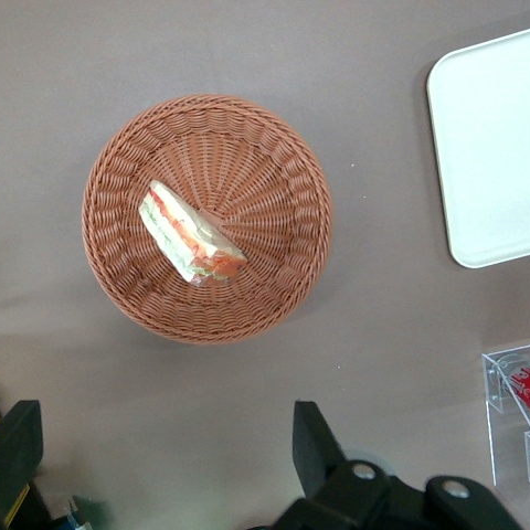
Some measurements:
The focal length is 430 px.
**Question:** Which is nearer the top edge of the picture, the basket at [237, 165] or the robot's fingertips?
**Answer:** The basket at [237, 165].

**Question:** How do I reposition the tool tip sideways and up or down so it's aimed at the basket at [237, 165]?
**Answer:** Right: 0.057 m, up: 0.120 m.

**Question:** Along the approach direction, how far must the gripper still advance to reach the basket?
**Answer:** 0.388 m.

